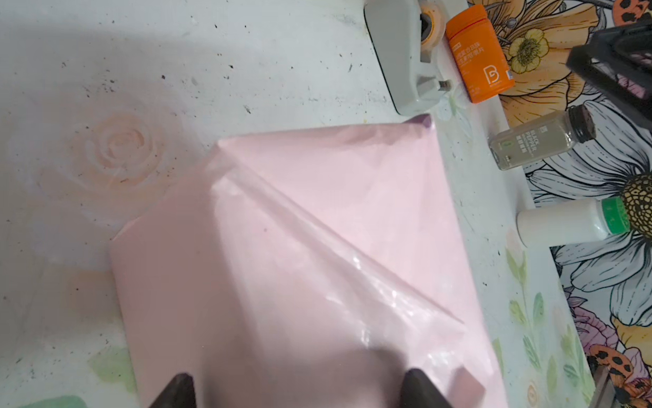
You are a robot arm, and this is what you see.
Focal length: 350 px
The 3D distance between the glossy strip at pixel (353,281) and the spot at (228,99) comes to 184 mm.
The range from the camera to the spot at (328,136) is 97 mm.
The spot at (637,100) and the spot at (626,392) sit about 528 mm from each other.
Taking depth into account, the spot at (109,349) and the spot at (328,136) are 145 mm apart.
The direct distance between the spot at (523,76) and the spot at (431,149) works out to 612 mm.
